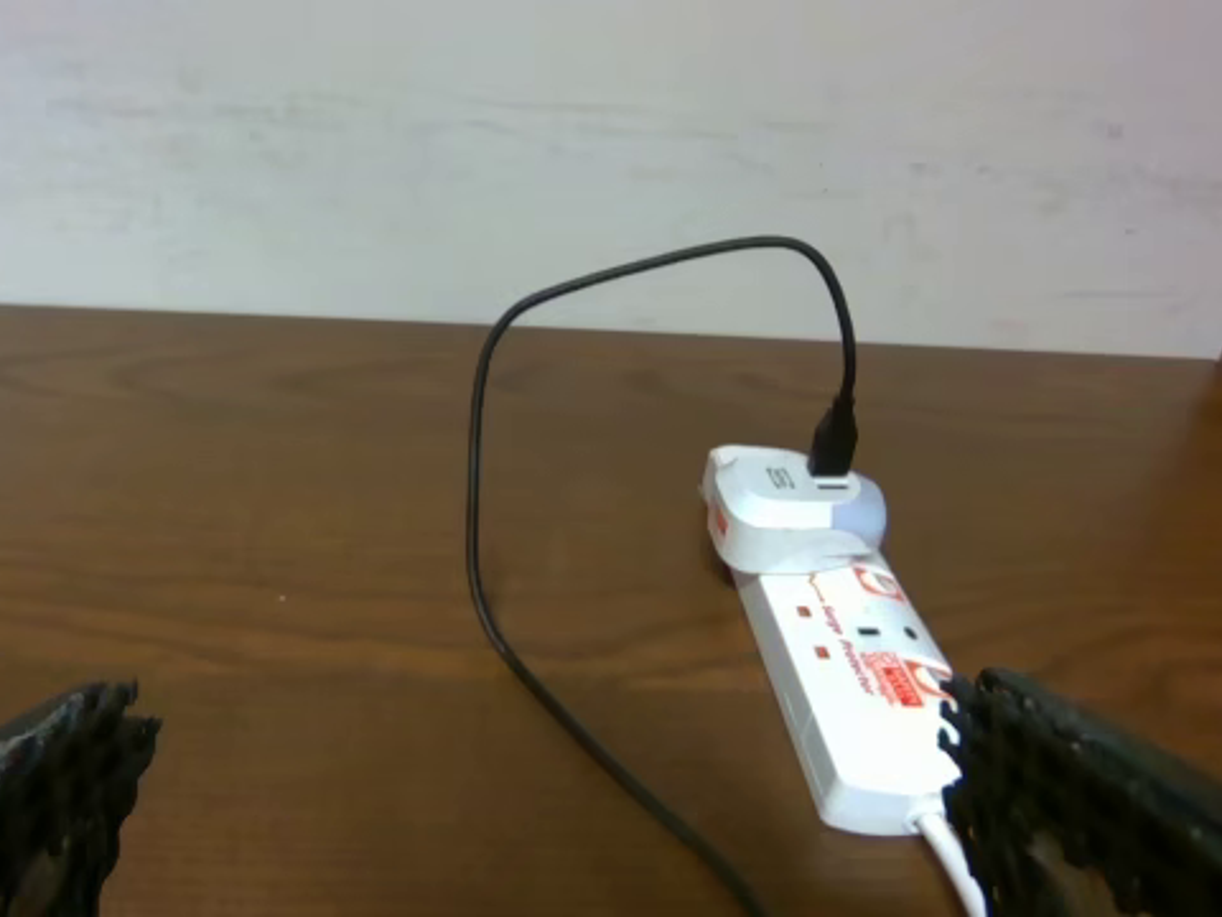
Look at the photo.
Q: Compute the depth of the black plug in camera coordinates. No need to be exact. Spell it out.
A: thirty-five centimetres
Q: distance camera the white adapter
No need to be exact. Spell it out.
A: thirty-four centimetres
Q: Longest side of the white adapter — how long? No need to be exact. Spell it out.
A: sixteen centimetres
